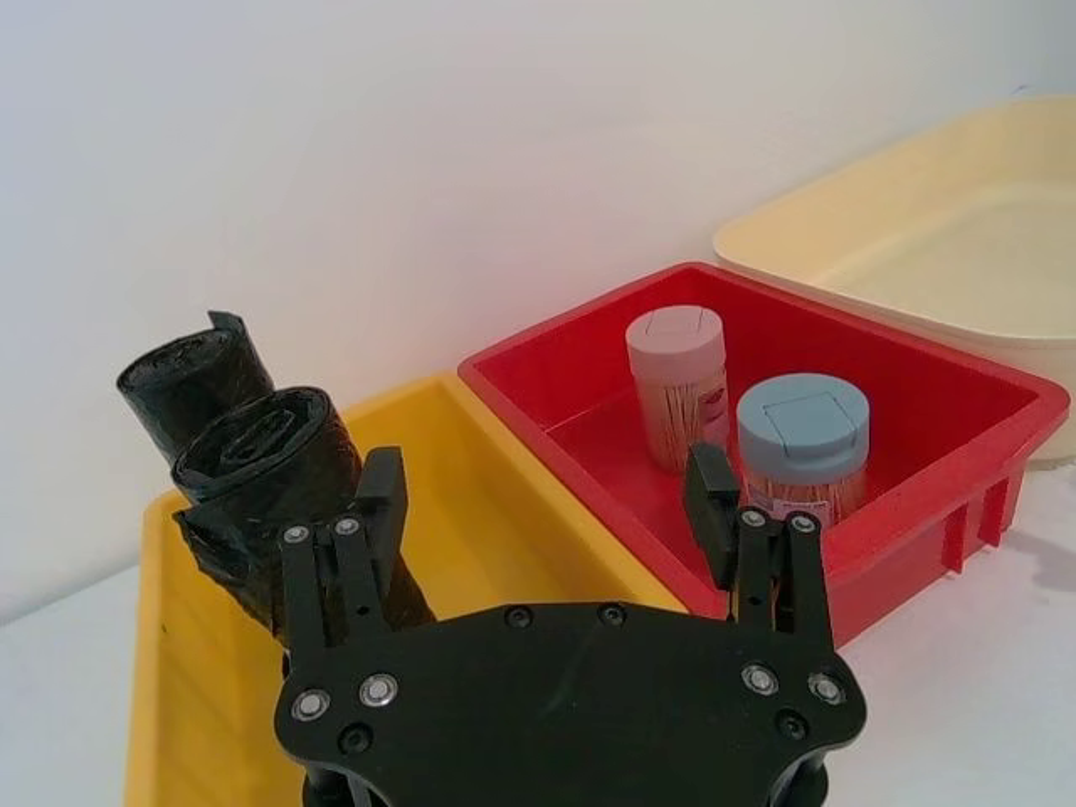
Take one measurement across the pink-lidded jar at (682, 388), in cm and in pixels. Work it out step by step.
Actual span ≈ 4.8 cm
Endpoints: (638, 395), (725, 383)
Apparent span = √((725 - 638)² + (395 - 383)²) = 88 px
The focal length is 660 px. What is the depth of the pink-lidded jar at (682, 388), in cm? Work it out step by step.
Distance from the camera = focal length · actual span / apparent span = 660 · 4.8 / 88 = 36.0 cm
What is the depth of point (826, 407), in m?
0.271
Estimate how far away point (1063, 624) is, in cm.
27.3
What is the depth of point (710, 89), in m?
0.489
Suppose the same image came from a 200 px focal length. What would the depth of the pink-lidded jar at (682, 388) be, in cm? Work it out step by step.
Distance from the camera = focal length · actual span / apparent span = 200 · 4.8 / 88 = 10.9 cm
